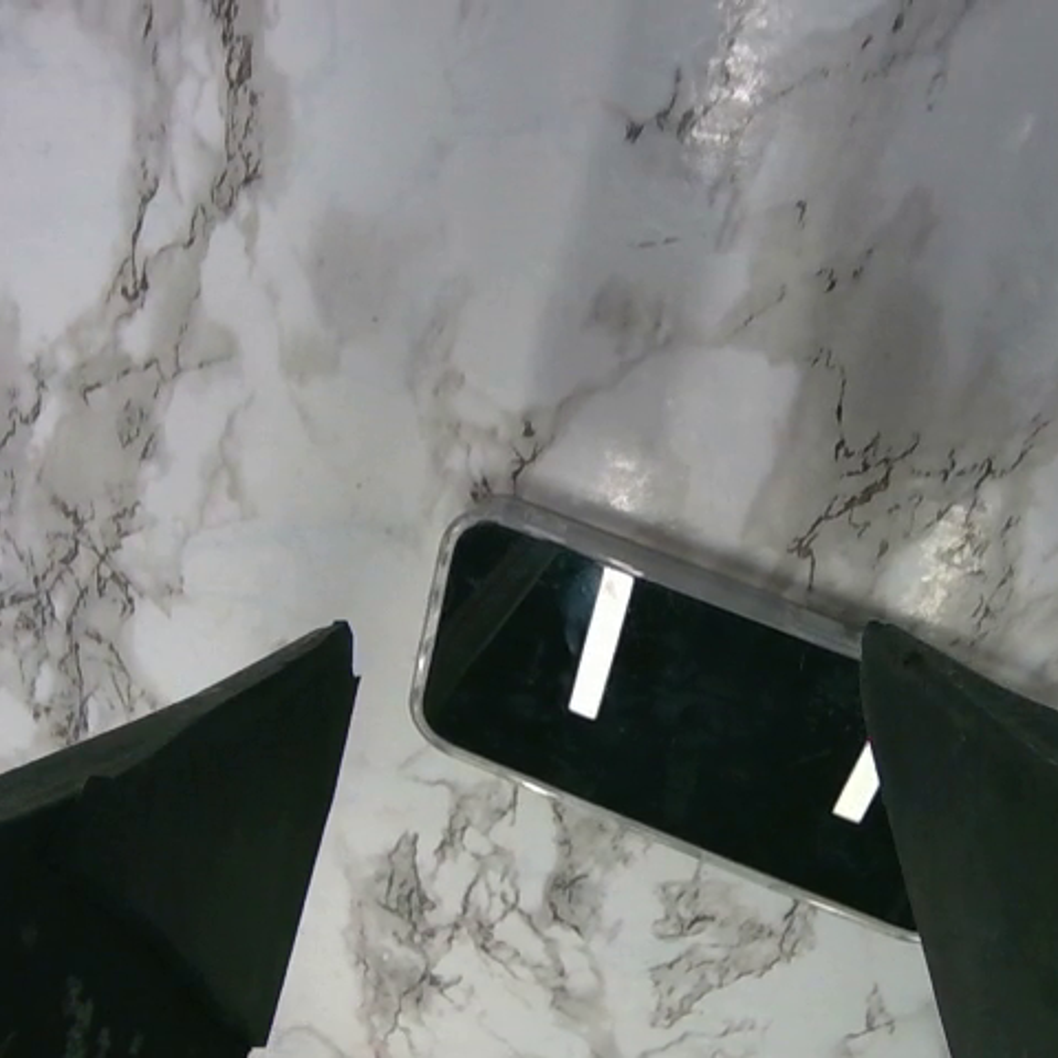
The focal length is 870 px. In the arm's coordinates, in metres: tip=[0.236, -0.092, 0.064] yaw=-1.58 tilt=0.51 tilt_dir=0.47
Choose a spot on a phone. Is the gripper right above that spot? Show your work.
Phone: at (609, 673)
Going straight down, the gripper lands at: (671, 528)
Error right in the picture: about -0.013 m
Error up in the picture: about -0.034 m
Picture right, in the arm's axes = (cos(yaw), sin(yaw)) = (cos(-1.58), sin(-1.58)) = (-0.009, -1.000)
Picture up, in the arm's axes = (-sin(yaw), cos(yaw)) = (1.000, -0.009)
Move = error right * picture right + error up * picture up = -0.013 * (-0.009, -1.000) + (-0.034) * (1.000, -0.009) = (-0.034, 0.013) m
New position = tip + move = (0.236, -0.092) + (-0.034, 0.013) = (0.202, -0.079) m
Distance to move = sqrt((-0.034)^2 + 0.013^2) = 0.036 m
Lined up (within 0.02 m)? 0.036 >= 0.02, so no
